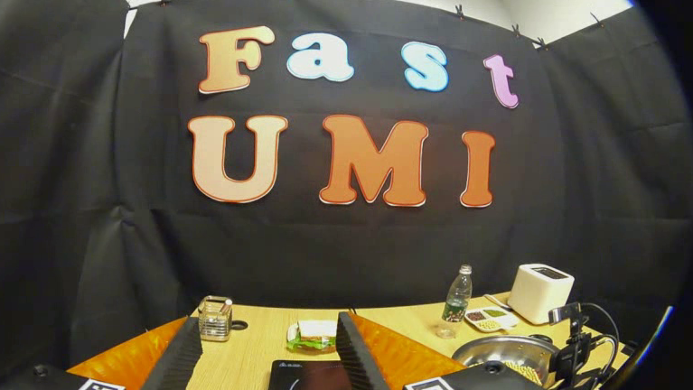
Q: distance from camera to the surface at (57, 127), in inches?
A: 17.3
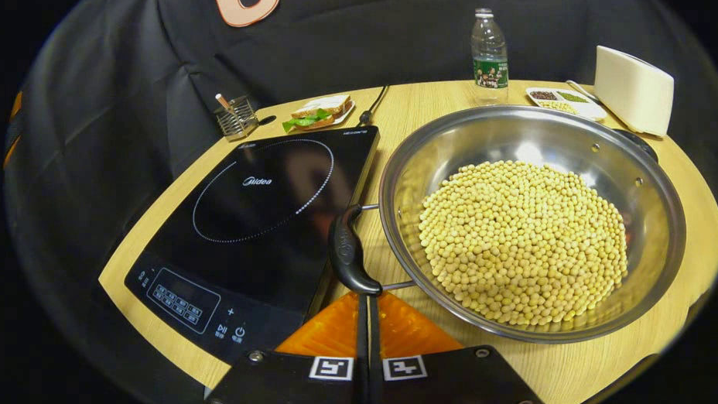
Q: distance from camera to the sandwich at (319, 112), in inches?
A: 17.5
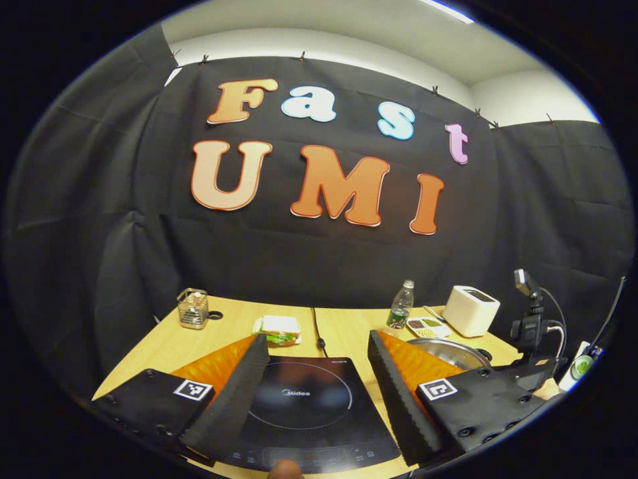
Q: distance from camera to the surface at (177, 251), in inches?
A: 29.4
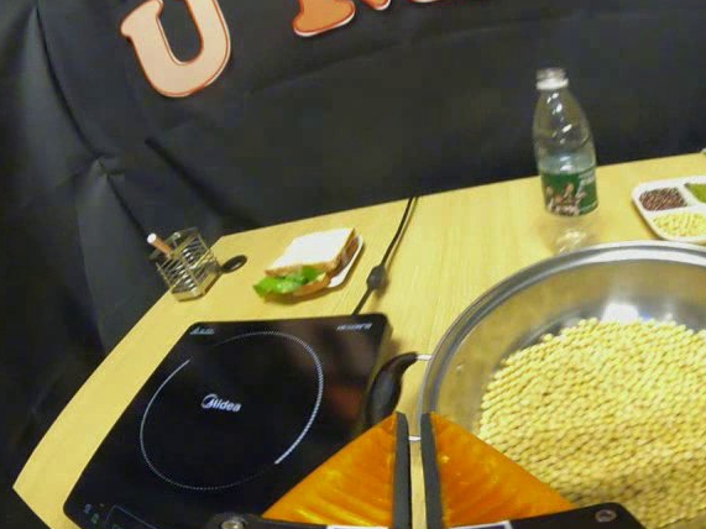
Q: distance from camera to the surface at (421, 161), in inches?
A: 27.5
